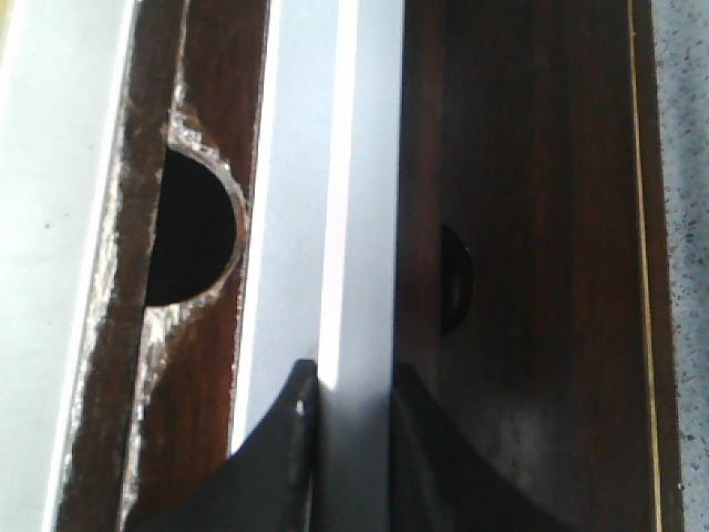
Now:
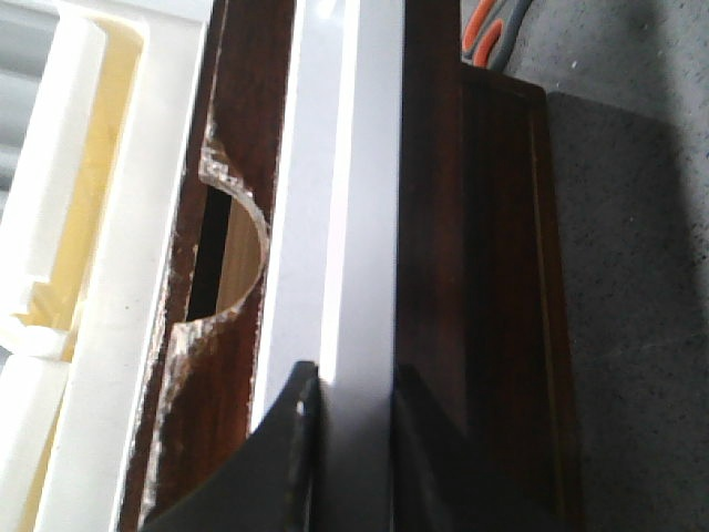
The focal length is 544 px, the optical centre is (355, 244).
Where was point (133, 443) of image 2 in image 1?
[70, 451]
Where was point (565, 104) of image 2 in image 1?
out of view
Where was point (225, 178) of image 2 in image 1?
moved
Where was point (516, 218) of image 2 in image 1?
[608, 114]
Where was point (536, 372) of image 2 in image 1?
[628, 324]
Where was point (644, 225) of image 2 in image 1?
out of view
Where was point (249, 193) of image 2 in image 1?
moved
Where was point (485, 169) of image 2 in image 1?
[573, 39]
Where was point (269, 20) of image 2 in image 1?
out of view
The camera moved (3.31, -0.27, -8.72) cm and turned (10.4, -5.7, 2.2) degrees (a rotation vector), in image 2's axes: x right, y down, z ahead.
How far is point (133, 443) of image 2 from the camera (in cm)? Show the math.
In image 1: (70, 451)
Lens distortion: small
Corrected for the turn = (70, 451) rotated by (-10.4, 5.7, -2.2) degrees = (124, 571)
Disparity in y = 571 − 443 = 128 px
Pixels from centre = 571 − 244 = 327 px
Depth = (focal length × move down − pixels from centre × move ahead) ÷ disparity = (544 × (-0.27) − 327 × (-8.72)) ÷ 128 = (-146.88 − (-2851.44)) ÷ 128 = 2704.56 ÷ 128 = 21.1 cm
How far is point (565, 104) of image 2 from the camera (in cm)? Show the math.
In image 1: out of view, so can't triangulate
Depth by eye ≈ 33.3 cm
